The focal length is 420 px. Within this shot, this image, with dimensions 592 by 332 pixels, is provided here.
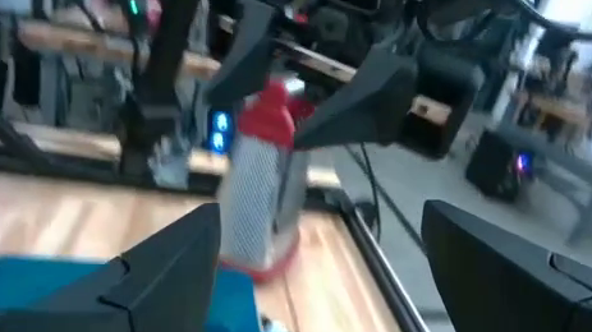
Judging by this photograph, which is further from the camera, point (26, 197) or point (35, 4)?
point (35, 4)

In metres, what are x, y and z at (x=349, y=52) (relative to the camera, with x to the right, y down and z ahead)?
(0.033, -0.071, 0.258)

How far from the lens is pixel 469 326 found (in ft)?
0.282

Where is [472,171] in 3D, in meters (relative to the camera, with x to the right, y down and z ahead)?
(1.465, 0.046, 3.461)

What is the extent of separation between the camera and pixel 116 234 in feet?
1.836

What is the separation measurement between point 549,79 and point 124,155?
3717 mm

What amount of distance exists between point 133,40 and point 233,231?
4.308 feet

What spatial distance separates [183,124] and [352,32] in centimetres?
48.6

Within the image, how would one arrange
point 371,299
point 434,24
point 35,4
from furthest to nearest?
point 35,4
point 371,299
point 434,24

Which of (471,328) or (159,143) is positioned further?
(159,143)

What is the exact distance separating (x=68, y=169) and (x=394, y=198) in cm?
245.0

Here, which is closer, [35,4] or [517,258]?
[517,258]

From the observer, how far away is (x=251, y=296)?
0.428 metres

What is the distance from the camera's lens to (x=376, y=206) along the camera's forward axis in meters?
0.763

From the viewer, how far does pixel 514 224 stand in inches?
116.18

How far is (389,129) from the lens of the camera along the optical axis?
0.821ft

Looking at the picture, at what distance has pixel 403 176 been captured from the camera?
3.263 m

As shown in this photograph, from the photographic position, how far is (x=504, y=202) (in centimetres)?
328.5

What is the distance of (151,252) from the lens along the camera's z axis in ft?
0.249

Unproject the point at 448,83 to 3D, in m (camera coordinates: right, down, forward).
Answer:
(0.085, -0.046, 0.232)

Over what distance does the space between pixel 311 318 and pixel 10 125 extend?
1.654ft

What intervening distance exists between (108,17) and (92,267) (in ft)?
5.225

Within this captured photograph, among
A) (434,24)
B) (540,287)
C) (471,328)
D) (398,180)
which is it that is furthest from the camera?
(398,180)
